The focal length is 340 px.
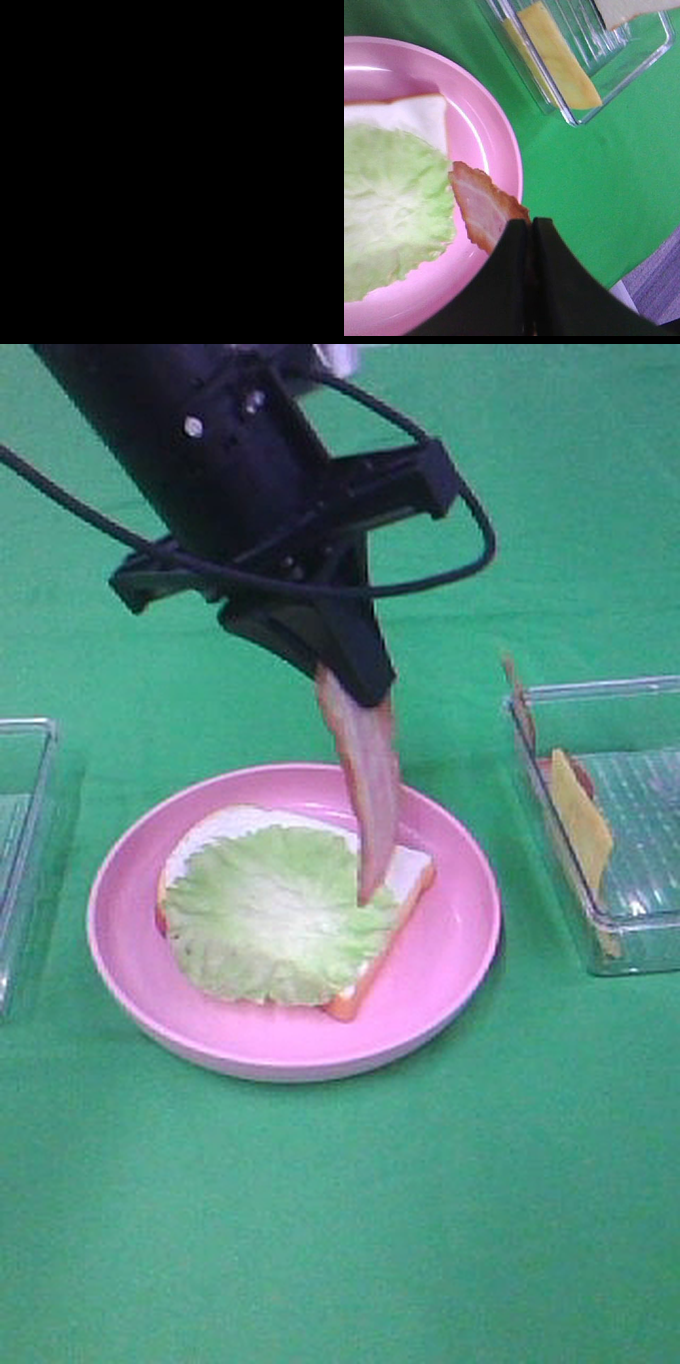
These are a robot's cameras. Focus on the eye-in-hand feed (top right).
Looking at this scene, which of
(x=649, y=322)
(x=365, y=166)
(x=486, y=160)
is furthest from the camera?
(x=486, y=160)

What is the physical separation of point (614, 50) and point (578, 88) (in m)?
0.13

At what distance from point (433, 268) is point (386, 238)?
5.3 cm

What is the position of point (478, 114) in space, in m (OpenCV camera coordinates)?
(-0.025, -0.040, 0.259)

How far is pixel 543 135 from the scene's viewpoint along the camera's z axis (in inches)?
12.16

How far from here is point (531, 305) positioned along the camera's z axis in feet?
0.33

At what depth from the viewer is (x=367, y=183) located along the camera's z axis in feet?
0.73

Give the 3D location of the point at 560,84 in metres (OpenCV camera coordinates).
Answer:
(0.035, -0.059, 0.244)

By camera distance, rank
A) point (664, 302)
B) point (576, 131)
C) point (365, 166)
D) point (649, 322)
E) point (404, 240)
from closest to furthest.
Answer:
point (649, 322) < point (365, 166) < point (404, 240) < point (576, 131) < point (664, 302)

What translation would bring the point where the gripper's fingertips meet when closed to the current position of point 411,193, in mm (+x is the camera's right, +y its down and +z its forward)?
(-72, -9, 114)

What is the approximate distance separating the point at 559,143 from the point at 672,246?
142.2 centimetres

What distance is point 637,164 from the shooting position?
1.215 feet

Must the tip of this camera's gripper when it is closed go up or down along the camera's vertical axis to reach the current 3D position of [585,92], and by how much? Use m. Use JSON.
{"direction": "up", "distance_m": 0.077}

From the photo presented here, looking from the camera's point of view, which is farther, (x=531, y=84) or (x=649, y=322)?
(x=531, y=84)

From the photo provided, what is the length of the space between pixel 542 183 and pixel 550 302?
0.25 m

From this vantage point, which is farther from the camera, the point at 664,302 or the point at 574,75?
the point at 664,302

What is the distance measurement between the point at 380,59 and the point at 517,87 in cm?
11.1

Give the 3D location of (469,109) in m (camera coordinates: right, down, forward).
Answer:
(-0.032, -0.044, 0.257)

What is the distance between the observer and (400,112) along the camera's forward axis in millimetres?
227

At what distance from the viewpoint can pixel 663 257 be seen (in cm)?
150.7

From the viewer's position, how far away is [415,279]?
0.27 m

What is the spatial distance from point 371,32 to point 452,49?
56 millimetres

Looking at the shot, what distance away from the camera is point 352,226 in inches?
8.79

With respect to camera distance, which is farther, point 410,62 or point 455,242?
point 455,242

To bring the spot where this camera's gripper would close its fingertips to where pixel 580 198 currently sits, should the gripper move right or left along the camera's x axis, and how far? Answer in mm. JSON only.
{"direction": "right", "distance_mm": 62}

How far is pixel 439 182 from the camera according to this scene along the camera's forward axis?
244mm

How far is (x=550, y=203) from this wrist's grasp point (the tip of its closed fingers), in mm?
205
